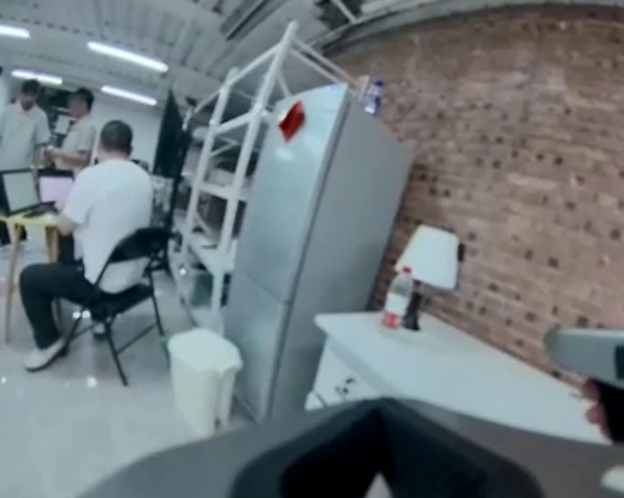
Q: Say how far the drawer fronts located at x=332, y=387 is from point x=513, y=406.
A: Looks like 51.5 centimetres.
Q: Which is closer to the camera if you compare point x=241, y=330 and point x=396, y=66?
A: Point x=241, y=330.
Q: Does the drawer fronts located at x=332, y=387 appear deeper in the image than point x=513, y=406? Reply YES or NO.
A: YES
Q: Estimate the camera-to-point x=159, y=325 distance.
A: Maybe 151.4 centimetres.
